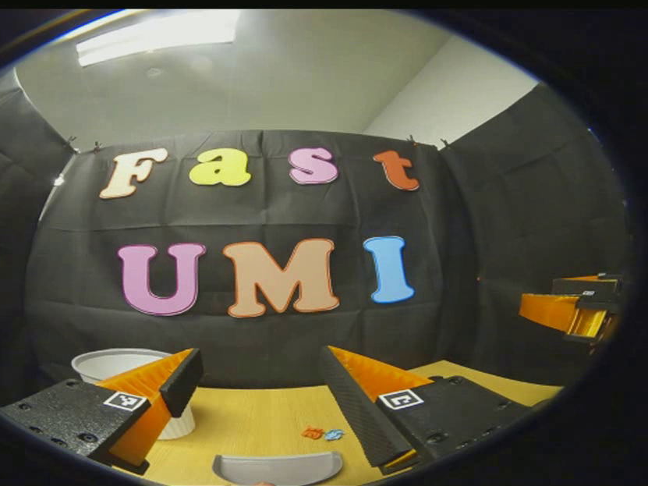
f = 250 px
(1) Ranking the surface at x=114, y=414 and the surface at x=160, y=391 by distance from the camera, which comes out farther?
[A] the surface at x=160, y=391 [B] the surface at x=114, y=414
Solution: A
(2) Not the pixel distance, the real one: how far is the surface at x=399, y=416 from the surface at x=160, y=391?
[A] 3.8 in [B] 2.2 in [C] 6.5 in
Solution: A
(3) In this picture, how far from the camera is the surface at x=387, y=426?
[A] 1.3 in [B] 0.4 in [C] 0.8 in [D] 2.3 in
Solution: D
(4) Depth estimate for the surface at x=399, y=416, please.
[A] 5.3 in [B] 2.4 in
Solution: B
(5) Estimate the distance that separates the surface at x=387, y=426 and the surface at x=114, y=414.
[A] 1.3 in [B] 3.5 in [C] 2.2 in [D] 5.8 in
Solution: B
